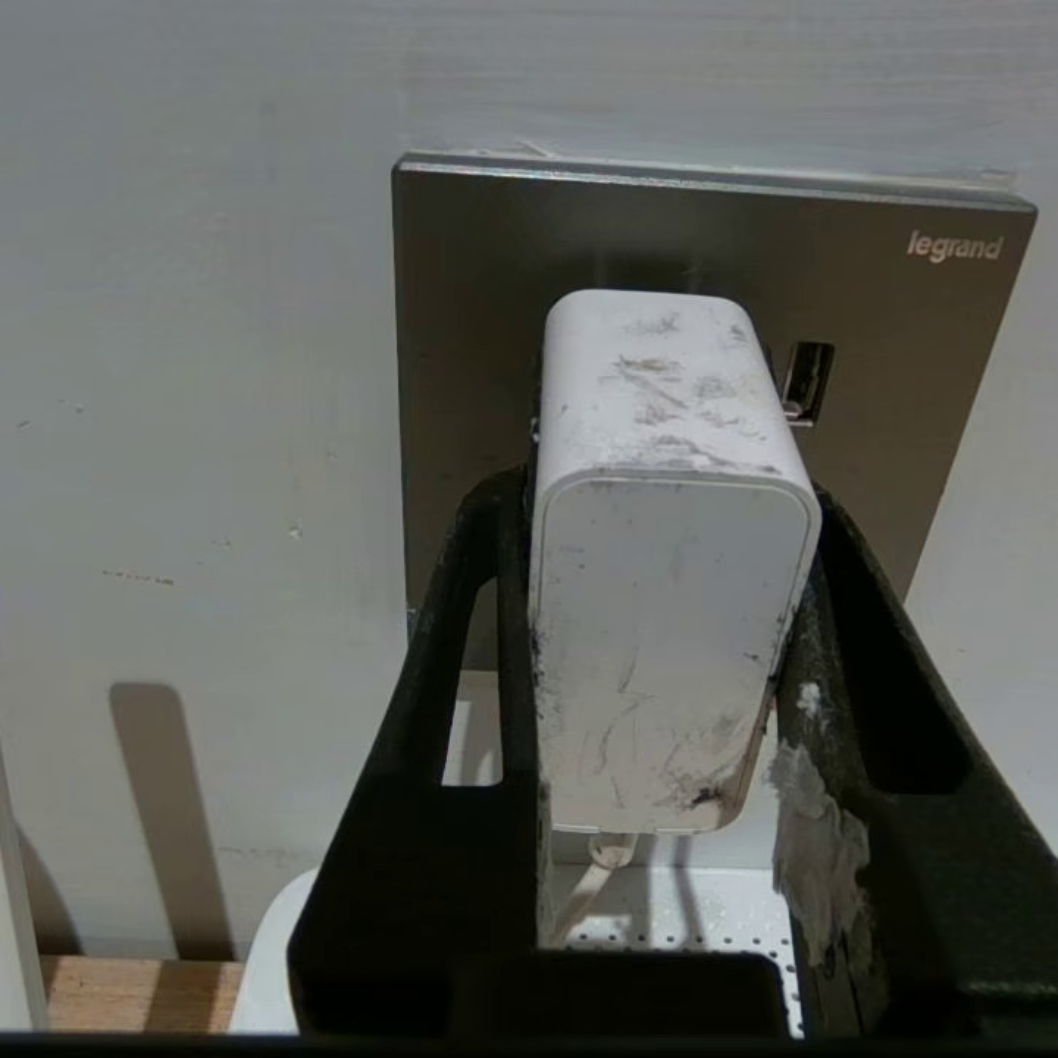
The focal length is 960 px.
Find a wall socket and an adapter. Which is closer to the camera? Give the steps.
Wall socket: pixel (503, 296), depth ~ 14.2 cm
Adapter: pixel (669, 545), depth ~ 10.0 cm
Compare the depths: 10.0 < 14.2
Closer: adapter
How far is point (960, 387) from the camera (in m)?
0.15
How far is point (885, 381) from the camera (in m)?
0.15
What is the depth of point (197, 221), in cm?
14.5
